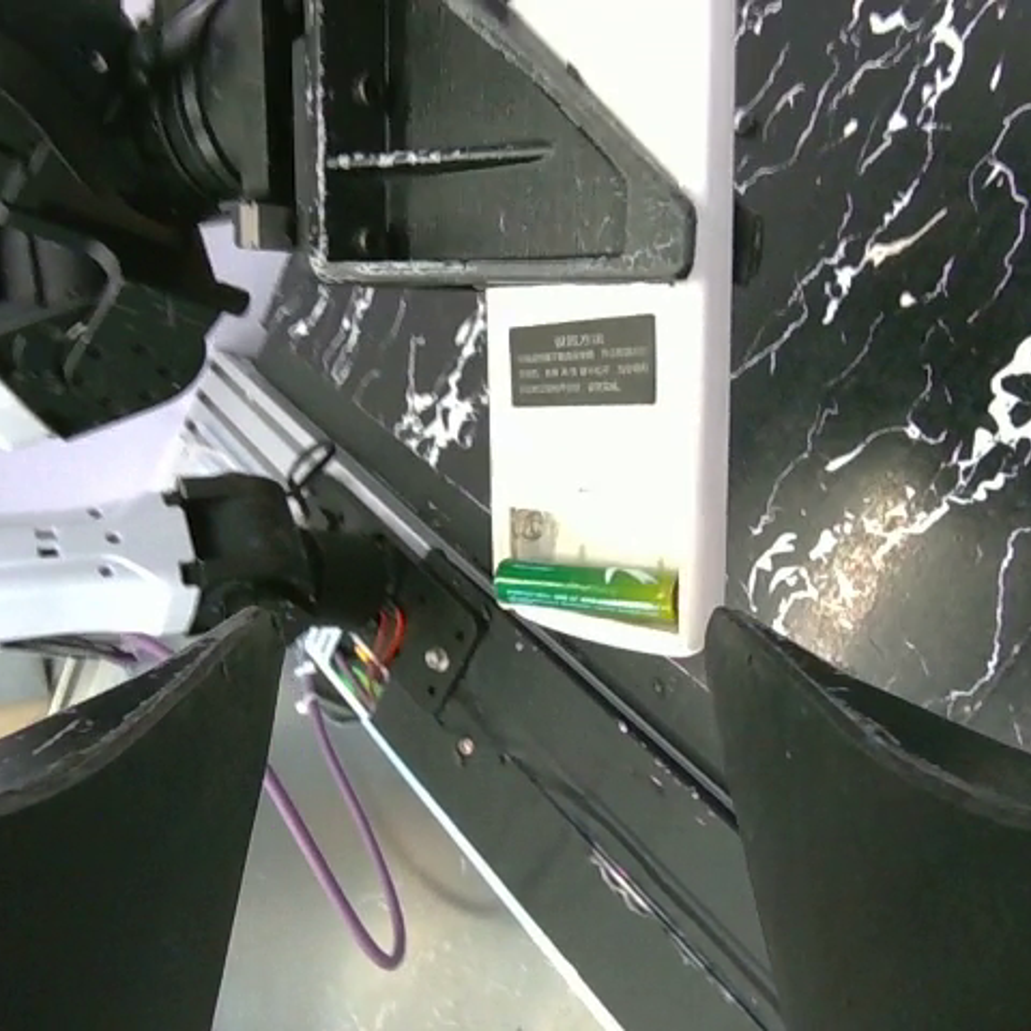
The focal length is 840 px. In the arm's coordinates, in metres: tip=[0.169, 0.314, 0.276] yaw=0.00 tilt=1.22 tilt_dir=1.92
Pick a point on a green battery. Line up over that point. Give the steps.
Green battery: at (585, 587)
Going straight down, the gripper lands at: (614, 643)
Gap right in the image ≈ -0.003 m
Gap up in the image ≈ 0.012 m
Image right, in the arm's axes = (cos(yaw), sin(yaw)) = (cos(0.00), sin(0.00)) = (1.000, 0.000)
Image up, in the arm's axes = (-sin(yaw), cos(yaw)) = (0.000, 1.000)
Move = gap right × image right + gap up × image up = -0.003 × (1.000, 0.000) + 0.012 × (0.000, 1.000) = (-0.003, 0.012) m
Target = tip + move = (0.169, 0.314) + (-0.003, 0.012) = (0.166, 0.326) m
Distance to move = √((-0.003)² + 0.012²) = 0.012 m
Already lined up (within 0.02 m)? 0.012 < 0.02, so yes
